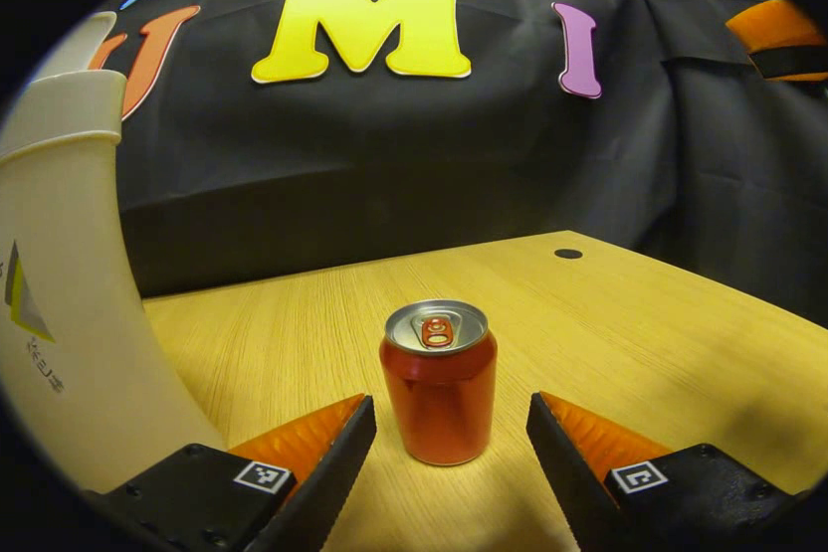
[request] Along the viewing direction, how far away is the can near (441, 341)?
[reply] 14.7 centimeters
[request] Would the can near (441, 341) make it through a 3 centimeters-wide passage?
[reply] no
